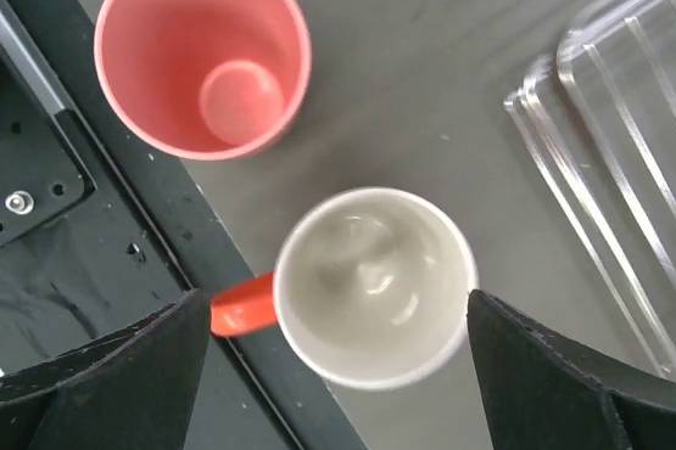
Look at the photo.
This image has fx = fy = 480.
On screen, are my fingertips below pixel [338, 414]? No
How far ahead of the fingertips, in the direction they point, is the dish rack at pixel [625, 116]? Approximately 16.7 centimetres
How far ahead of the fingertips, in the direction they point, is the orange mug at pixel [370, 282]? Approximately 8.6 centimetres
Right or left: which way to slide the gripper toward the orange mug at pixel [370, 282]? Right
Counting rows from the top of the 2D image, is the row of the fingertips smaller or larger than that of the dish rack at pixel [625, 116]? Larger
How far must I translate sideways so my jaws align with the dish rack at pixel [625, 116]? Right: 17.6 centimetres
